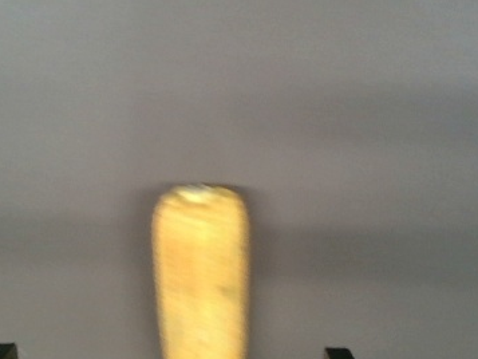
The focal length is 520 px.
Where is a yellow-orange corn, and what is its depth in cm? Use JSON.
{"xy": [198, 221], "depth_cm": 27.3}
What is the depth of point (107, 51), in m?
0.29
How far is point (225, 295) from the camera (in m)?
0.28
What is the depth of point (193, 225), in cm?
27.3
